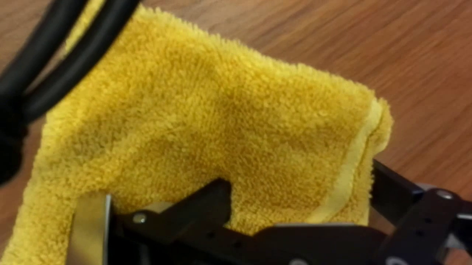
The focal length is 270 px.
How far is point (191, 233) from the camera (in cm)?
9.2
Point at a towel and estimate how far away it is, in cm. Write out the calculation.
Pixel: (189, 111)
Endpoints: (44, 125), (363, 224)
Span in pixels = √((363 − 44)² + (224 − 125)²) = 334 px
Physical span ≈ 15.9 cm
Depth = focal length × physical span / span in pixels = 270 × 15.9 / 334 = 12.9 cm
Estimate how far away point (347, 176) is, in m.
0.138
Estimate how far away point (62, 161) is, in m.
0.119
